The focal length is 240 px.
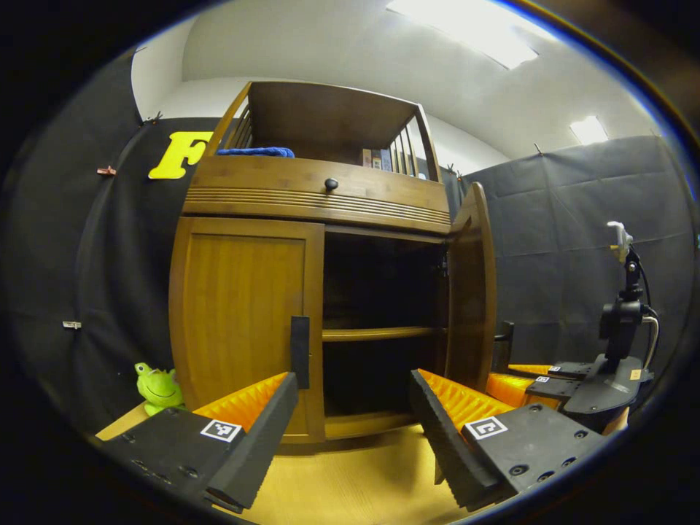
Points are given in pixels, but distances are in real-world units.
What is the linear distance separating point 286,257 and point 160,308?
717 mm

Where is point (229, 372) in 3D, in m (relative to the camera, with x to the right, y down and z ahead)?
(-0.224, 0.231, 0.348)

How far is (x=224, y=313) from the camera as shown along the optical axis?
363mm

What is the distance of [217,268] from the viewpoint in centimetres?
37.0

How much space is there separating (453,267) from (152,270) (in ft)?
3.356

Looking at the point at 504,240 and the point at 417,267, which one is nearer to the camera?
the point at 417,267

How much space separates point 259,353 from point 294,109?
2.958 feet

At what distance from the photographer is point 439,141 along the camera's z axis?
1.752 meters

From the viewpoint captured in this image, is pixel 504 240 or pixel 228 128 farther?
pixel 504 240

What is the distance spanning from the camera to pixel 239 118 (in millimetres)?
588

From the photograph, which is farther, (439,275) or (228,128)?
(228,128)

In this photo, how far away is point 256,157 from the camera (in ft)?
1.404

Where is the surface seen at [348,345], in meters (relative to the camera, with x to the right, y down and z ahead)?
(-0.004, 0.339, 0.786)

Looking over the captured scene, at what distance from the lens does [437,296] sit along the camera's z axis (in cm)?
54.5

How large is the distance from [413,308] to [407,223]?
1.004 ft

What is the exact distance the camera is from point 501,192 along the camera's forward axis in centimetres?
114.1

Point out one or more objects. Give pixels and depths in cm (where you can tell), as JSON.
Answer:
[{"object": "wooden shoe cabinet", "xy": [314, 197], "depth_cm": 44.1}, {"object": "green frog toy", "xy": [158, 387]}]

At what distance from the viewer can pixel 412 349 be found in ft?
2.062
